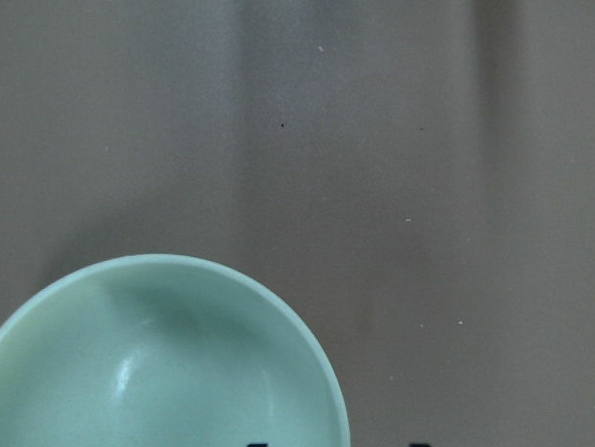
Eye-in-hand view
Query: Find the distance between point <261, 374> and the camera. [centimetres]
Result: 20.2 centimetres
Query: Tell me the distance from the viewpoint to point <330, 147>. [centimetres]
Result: 22.1 centimetres
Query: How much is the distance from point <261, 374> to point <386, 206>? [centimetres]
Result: 9.9 centimetres
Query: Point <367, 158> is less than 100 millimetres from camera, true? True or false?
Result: false
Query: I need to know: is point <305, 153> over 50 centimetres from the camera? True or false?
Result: false
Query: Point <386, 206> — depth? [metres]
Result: 0.219 metres
